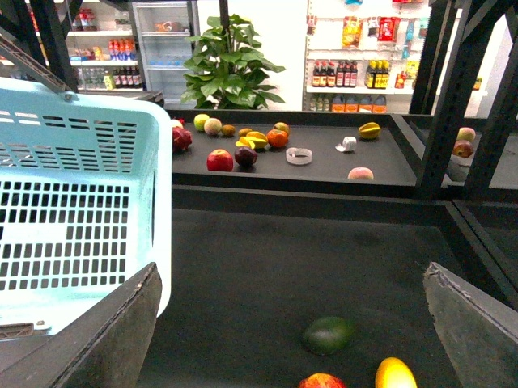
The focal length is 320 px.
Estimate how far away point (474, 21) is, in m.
0.62
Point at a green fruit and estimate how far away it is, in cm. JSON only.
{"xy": [329, 333], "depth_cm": 53.3}
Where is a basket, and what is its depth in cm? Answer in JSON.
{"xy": [85, 159], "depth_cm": 47.2}
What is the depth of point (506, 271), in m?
0.63
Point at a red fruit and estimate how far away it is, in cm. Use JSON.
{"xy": [182, 137], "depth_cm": 130.4}
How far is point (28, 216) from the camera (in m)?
0.47
